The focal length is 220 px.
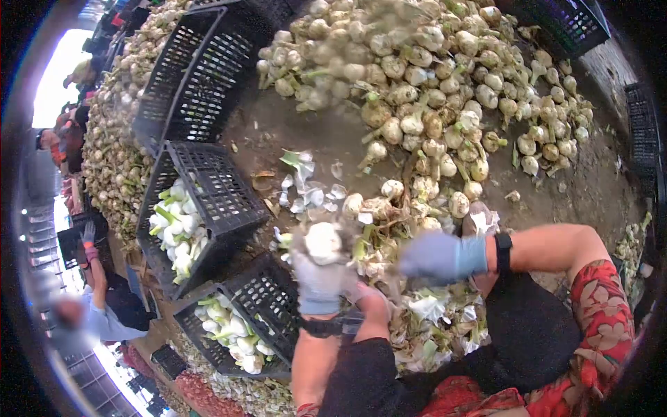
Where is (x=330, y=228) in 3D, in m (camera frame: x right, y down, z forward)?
(-0.020, 0.035, 0.331)

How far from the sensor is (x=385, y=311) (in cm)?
46.6

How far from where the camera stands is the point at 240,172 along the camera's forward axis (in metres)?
0.600

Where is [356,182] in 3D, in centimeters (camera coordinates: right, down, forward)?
(3.2, -5.6, 53.6)

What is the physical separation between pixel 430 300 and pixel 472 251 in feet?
0.888

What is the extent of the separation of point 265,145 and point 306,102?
177 millimetres

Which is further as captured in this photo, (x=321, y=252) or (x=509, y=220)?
(x=509, y=220)

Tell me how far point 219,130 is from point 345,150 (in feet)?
1.406

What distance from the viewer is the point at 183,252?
17.72 inches

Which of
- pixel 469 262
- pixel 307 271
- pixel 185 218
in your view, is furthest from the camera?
pixel 185 218

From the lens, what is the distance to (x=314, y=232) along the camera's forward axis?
1.042 feet

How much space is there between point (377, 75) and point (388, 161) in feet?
0.703

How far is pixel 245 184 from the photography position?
594 millimetres

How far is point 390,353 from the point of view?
1.099ft

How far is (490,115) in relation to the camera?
1.376ft

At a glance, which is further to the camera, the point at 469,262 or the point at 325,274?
the point at 325,274

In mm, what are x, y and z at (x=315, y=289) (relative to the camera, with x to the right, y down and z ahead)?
(-44, 134, 321)

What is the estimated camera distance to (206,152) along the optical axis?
50.4 centimetres

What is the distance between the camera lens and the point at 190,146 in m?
0.448

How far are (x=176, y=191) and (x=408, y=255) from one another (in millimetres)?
595

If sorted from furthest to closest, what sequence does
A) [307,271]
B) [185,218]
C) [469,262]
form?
[185,218], [307,271], [469,262]

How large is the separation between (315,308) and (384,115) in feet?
1.347
